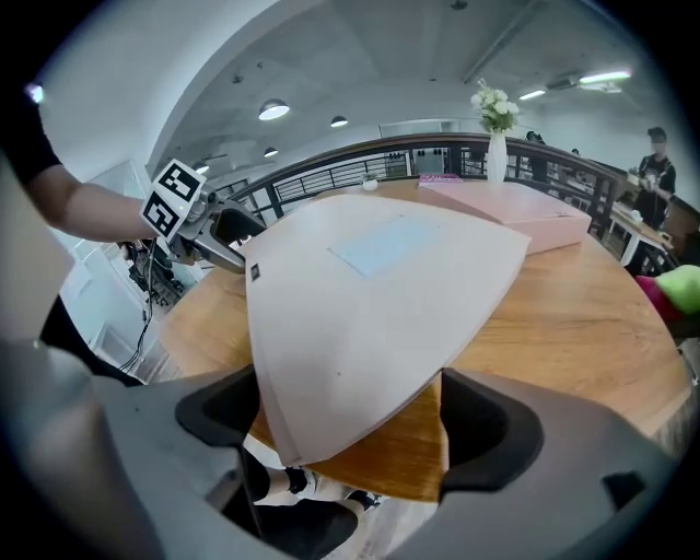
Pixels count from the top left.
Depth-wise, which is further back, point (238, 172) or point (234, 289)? point (238, 172)
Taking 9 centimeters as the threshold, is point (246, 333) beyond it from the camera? yes
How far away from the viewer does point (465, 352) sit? 11.2 centimeters
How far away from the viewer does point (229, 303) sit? 23.9 centimeters
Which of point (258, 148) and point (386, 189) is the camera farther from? point (258, 148)
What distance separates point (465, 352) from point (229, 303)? 32.0 centimeters
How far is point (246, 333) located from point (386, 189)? 67.7 centimeters
